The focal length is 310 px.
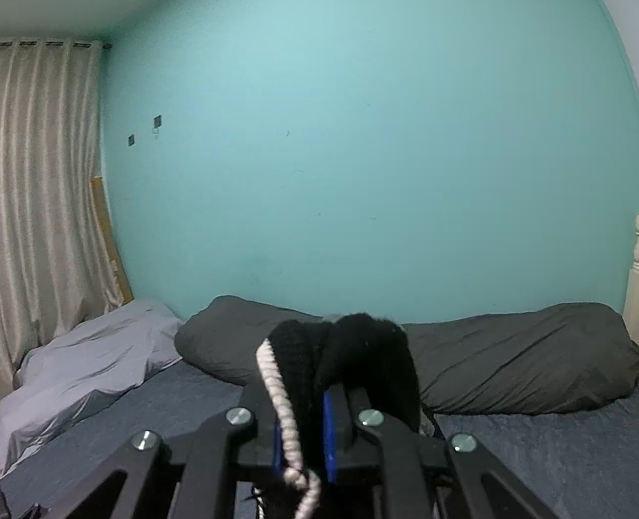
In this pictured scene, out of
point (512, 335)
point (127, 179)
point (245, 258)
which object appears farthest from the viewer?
point (127, 179)

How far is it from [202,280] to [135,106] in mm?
1053

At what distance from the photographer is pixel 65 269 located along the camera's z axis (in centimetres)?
134.2

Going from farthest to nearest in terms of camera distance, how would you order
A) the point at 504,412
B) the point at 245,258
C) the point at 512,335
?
the point at 245,258 → the point at 512,335 → the point at 504,412

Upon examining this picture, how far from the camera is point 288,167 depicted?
1.07 m

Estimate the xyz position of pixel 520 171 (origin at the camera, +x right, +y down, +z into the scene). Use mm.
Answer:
(615, -278, 762)

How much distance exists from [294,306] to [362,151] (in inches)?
25.41

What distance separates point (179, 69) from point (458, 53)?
1185mm

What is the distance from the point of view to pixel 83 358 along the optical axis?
0.97 m

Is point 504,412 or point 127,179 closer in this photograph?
point 504,412

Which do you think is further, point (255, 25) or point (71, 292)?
point (71, 292)

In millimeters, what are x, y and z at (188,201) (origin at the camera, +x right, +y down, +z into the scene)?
(-594, -271, 1297)

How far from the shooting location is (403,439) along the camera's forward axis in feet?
0.23

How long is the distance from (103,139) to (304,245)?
1.52 metres

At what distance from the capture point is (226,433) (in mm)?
69

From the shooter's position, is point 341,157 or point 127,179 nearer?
point 341,157

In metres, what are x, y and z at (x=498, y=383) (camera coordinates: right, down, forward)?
(0.480, 0.319, 0.666)

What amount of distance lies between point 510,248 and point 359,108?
0.66 metres

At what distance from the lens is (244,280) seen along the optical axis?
1.28 m

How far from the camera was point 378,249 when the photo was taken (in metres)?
1.02

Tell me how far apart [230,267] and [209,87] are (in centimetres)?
80.3

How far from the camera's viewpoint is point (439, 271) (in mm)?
952

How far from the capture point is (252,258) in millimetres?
1234
